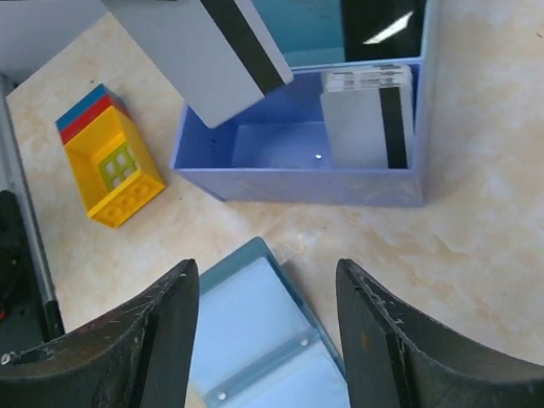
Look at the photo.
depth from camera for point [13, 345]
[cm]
40.7 centimetres

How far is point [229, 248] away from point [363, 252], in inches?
4.3 inches

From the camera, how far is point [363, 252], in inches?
12.7 inches

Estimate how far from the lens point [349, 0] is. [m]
0.303 metres

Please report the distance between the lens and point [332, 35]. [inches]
14.8 inches

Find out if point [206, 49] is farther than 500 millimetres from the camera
no

